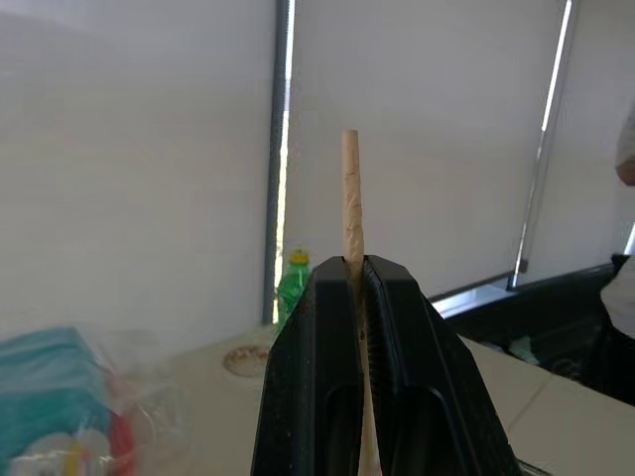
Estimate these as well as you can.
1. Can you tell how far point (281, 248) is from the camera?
Roughly 95.2 cm from the viewpoint.
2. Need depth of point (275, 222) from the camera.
Around 92.6 cm.
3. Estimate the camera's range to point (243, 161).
Roughly 83.3 cm.
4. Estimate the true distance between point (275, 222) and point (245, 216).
I'd say 8.2 cm.
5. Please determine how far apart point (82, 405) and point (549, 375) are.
Looks like 63.8 cm.
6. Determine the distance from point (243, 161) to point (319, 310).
Somewhere around 80.0 cm.
